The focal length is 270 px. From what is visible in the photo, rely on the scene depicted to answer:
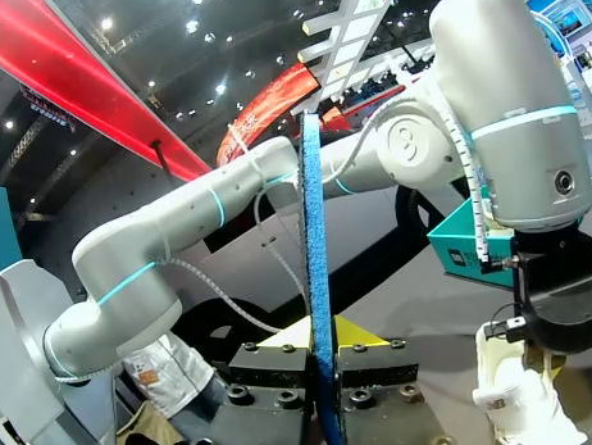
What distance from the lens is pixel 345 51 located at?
22.686 feet

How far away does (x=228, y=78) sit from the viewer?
6243mm

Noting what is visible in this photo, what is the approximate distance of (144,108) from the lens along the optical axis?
4.999m

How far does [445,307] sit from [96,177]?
25.459 ft

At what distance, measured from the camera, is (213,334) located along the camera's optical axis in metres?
2.661

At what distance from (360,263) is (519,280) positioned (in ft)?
8.690

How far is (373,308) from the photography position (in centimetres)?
86.1

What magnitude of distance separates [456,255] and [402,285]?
11.08 inches

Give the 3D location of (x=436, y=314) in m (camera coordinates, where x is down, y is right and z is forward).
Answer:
(0.235, 0.347, 0.589)

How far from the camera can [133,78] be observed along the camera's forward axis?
15.167 ft

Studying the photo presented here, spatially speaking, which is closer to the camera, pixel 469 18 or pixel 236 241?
pixel 469 18

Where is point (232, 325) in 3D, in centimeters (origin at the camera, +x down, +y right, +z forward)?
(106.4, -67.9, 265.2)

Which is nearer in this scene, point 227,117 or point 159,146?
point 159,146

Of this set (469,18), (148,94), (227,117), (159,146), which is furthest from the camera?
(227,117)

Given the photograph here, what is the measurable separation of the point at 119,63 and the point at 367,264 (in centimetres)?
599.2

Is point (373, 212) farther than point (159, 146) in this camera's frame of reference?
No

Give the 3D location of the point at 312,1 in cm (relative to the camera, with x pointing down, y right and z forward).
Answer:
(-533.6, 22.9, 499.5)

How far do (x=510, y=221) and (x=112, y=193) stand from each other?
7.750 m

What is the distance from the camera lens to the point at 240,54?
5680mm

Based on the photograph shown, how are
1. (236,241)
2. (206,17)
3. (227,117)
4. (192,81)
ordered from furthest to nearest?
(227,117) > (192,81) > (206,17) > (236,241)

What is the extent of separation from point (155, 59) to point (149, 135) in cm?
189.7

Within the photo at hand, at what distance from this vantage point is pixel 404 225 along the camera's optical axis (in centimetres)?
277.3

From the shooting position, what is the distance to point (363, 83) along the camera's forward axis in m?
7.440
